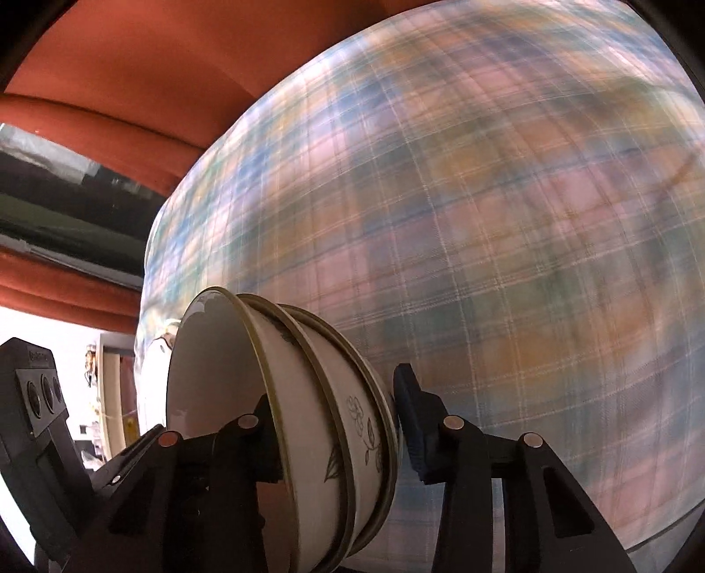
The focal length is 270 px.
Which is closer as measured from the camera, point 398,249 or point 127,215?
point 398,249

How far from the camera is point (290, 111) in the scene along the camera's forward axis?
0.28 meters

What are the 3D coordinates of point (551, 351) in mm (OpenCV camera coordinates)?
(100, 24, 107)

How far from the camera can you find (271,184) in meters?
0.26

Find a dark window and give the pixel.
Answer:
(57, 203)

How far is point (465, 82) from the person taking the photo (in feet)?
0.52

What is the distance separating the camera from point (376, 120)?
199 millimetres

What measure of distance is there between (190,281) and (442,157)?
1.071 ft

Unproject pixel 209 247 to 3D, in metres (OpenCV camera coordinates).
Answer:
(-0.178, -0.069, 0.304)

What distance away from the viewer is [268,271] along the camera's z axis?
0.23 metres

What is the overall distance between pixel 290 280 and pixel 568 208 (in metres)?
0.20

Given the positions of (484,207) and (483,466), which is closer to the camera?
(483,466)

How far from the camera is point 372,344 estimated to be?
0.16 meters

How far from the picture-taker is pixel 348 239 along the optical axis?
0.19 m

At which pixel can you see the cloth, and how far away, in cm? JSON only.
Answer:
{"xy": [485, 221], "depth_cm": 13.8}

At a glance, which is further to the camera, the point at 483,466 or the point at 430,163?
the point at 430,163

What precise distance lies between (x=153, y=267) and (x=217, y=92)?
0.35 metres

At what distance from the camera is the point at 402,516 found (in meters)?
0.13

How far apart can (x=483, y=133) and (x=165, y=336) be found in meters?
0.34
